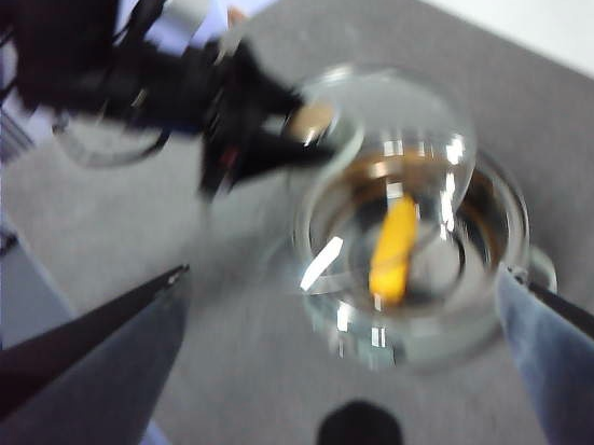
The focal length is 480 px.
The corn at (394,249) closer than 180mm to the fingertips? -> Nope.
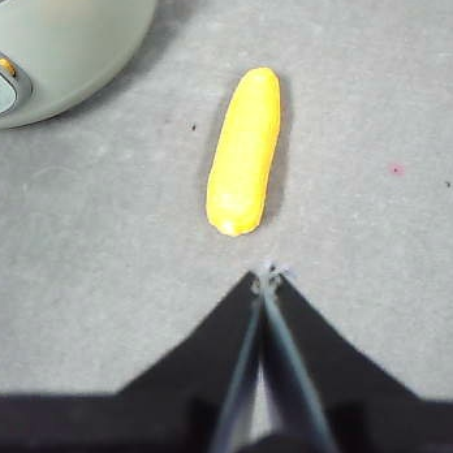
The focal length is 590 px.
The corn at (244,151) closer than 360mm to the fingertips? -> Yep.
